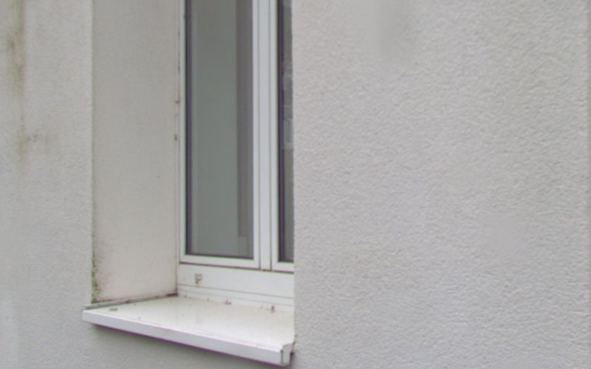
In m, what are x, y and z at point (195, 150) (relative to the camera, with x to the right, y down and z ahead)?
(-0.43, -0.14, 3.21)

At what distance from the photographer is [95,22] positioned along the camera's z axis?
9.69 ft

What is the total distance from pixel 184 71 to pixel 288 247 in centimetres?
93

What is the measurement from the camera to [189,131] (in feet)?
10.3

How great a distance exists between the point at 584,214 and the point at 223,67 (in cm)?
215

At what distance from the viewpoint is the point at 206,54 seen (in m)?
3.30

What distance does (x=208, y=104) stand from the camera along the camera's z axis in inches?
127

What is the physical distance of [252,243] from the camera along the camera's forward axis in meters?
3.58

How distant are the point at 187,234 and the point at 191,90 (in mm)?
595

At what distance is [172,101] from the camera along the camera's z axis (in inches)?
124

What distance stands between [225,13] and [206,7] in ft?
0.76

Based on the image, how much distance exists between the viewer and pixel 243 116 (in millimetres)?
3523

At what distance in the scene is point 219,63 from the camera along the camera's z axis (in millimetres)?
3399

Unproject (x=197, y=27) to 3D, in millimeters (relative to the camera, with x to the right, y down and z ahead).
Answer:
(-420, -661, 3228)

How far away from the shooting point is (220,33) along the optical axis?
3422 mm

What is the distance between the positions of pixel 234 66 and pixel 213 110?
16.9 inches

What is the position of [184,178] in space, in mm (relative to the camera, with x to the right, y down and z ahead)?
(-469, -23, 3176)
